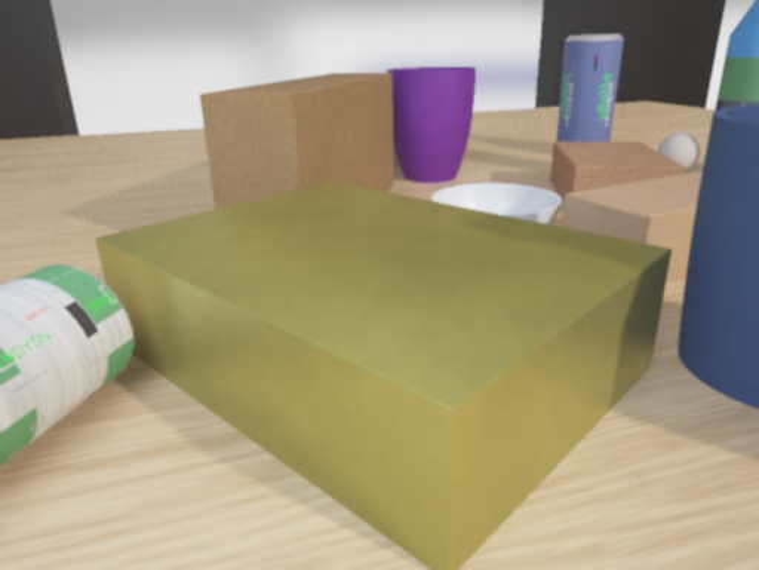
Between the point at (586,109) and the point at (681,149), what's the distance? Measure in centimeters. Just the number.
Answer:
10.7
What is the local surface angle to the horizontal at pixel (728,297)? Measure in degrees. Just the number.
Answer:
87
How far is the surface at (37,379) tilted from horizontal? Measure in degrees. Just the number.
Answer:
79
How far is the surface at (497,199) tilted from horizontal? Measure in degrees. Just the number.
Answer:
70
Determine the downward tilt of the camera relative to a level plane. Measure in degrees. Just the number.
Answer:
23
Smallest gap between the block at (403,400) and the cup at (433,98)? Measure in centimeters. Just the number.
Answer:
22.3
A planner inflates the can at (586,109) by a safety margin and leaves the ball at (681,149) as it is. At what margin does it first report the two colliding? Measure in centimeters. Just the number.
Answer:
5.1
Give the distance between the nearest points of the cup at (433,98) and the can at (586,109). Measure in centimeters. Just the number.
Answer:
9.0
